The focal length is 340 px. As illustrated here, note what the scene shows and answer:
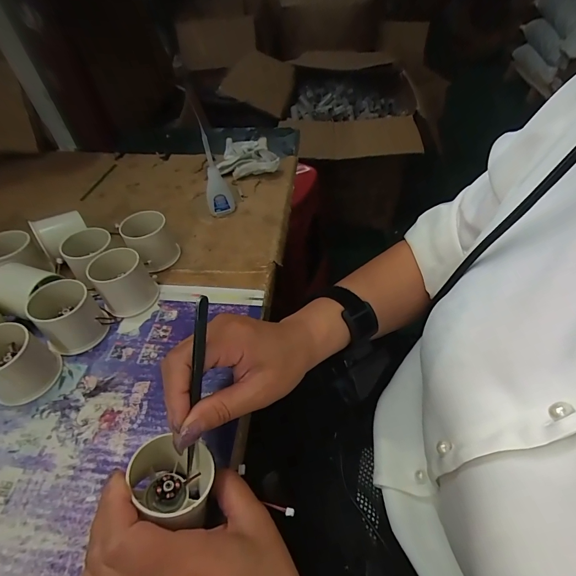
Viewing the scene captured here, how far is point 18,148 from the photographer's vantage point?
0.618 m

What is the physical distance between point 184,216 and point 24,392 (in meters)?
0.277

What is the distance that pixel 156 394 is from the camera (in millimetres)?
296

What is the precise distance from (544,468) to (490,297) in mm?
93

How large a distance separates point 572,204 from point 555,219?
1.0 cm

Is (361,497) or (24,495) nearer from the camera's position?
(24,495)

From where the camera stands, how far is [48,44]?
1.579 ft

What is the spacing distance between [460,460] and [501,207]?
167 millimetres

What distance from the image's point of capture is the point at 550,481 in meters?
0.157

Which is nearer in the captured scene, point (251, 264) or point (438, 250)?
point (438, 250)

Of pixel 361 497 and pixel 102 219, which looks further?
pixel 102 219

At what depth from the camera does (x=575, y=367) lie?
159 millimetres

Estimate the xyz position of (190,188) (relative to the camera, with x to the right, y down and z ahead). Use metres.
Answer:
(-0.150, -0.154, 0.519)

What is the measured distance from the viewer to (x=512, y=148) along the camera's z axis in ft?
0.765

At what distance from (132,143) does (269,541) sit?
0.687 m

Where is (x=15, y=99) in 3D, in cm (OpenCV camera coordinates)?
(-44.3, -30.7, 55.0)

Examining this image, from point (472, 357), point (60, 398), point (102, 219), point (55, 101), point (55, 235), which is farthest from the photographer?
point (55, 101)

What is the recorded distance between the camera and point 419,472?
10.45 inches

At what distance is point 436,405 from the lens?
222 mm

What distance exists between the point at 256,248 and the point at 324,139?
0.930 metres

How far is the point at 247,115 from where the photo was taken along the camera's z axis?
124.3 centimetres

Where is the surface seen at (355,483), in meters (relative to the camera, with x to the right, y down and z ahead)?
(0.063, 0.183, 0.317)

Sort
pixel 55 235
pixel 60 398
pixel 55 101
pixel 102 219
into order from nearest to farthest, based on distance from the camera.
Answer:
pixel 60 398 → pixel 55 235 → pixel 102 219 → pixel 55 101
